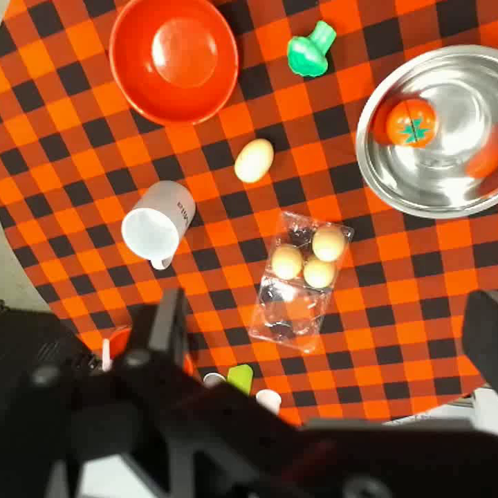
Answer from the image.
the egg @ [255, 156] span across: 6 cm
